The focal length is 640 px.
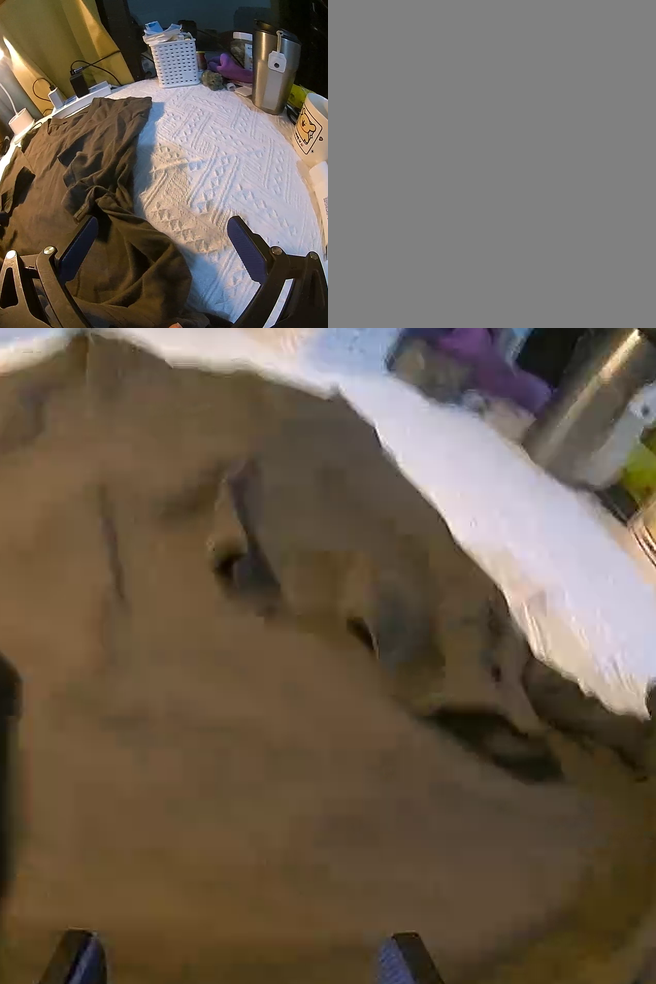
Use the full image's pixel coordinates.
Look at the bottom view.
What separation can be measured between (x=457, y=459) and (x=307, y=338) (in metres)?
0.13

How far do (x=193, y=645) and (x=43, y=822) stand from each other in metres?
0.08

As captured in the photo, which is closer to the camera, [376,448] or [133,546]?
[133,546]

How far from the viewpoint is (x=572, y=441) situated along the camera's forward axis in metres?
0.45

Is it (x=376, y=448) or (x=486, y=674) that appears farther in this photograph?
(x=376, y=448)

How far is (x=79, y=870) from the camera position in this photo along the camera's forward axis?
0.448 feet

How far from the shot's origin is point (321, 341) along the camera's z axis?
0.41 m

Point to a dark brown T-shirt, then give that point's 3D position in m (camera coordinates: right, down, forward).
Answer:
(205, 766), at (-0.034, 0.030, 0.172)

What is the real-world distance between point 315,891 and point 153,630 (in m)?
0.10

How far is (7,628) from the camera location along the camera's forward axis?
0.17 metres

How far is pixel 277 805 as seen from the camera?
174 mm

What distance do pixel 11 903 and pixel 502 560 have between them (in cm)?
28.8

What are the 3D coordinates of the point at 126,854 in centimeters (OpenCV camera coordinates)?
(-5.0, 4.8, 14.5)

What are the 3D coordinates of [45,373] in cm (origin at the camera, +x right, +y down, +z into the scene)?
(-13.0, -14.6, 26.8)

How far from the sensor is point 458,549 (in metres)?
0.29

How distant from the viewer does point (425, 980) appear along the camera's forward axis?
9.2cm

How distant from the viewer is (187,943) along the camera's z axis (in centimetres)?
13.7

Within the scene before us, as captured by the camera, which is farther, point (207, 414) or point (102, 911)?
point (207, 414)
